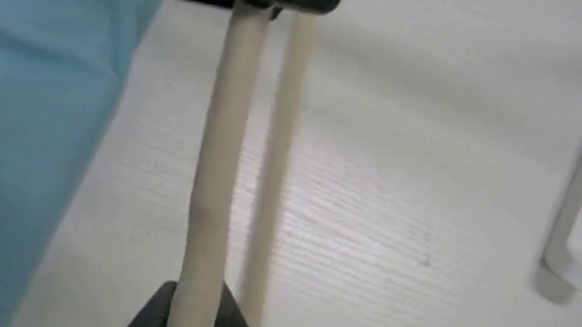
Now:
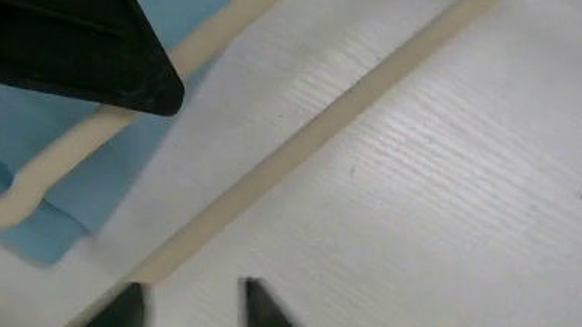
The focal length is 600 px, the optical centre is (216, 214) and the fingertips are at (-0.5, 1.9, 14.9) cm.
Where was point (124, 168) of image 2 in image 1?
out of view
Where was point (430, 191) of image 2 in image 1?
[297, 281]
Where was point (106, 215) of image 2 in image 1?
out of view
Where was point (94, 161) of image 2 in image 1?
out of view
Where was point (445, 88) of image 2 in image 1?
[293, 186]
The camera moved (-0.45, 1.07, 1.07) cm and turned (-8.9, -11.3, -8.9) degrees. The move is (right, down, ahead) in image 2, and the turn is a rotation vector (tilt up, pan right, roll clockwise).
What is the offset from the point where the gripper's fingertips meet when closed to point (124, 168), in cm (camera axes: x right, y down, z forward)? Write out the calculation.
In image 1: out of view, so can't triangulate
Estimated depth ≈ 32.9 cm
Right of the camera = (x - centre x) × depth / focal length = (124 - 216) × 32.9 / 600 = -5.0 cm
Down from the camera = (y - centre y) × depth / focal length = (168 - 214) × 32.9 / 600 = -2.5 cm
Offset = (right, down, depth) - fingertips = (-5.0, -2.5, 32.9) - (-0.5, 1.9, 14.9) = (-4.5, -4.4, 18.0) cm
Between the fingers? no
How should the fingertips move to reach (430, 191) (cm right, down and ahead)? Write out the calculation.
In image 1: (297, 281)
Lens distortion: small
Without the rotation = (297, 281) rotated by (8.9, 11.3, 8.9) degrees = (416, 210)
Disparity in y = 210 - 191 = 19 px
Pixels from centre = 210 - 214 = -4 px
Depth = (focal length × move down - pixels from centre × move ahead) / disparity = (600 × 1.07 - (-4) × 1.07) / 19 = (642 - (-4.28)) / 19 = 646.28 / 19 = 34.0 cm
Right of the camera = (x - centre x) × depth / focal length = (430 - 216) × 34.0 / 600 = 12.1 cm
Down from the camera = (y - centre y) × depth / focal length = (191 - 214) × 34.0 / 600 = -1.3 cm
Offset = (right, down, depth) - fingertips = (12.1, -1.3, 34.0) - (-0.5, 1.9, 14.9) = (12.6, -3.2, 19.1) cm
Between the fingers? no
